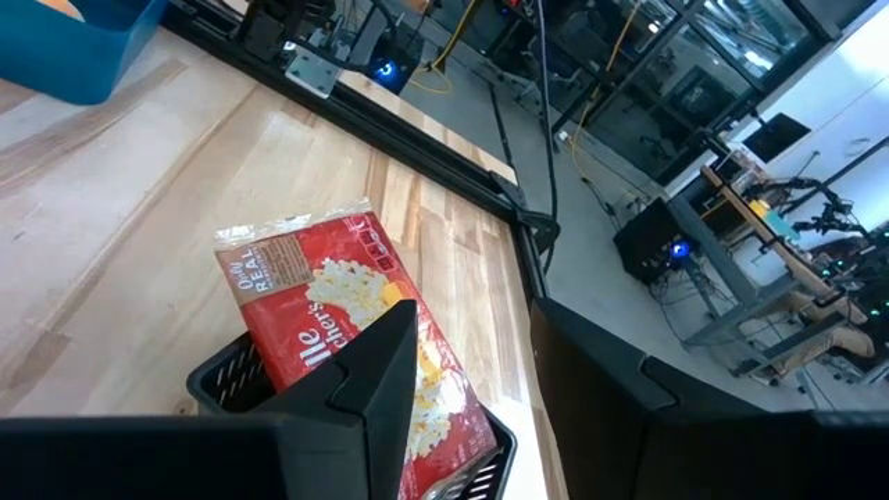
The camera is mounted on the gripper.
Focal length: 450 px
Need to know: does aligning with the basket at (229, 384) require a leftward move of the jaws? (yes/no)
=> Yes
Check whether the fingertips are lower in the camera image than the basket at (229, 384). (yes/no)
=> No
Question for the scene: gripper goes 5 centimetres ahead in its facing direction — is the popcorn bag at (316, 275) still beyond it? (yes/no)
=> Yes
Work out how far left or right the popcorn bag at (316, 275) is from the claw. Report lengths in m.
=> Left: 0.078 metres
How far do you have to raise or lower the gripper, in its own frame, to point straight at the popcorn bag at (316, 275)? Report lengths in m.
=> Down: 0.041 metres
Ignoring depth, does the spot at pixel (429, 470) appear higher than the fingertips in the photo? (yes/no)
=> No
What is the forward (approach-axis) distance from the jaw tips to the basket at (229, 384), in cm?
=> 8.2 centimetres
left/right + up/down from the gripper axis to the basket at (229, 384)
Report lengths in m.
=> Left: 0.112 metres, then down: 0.080 metres
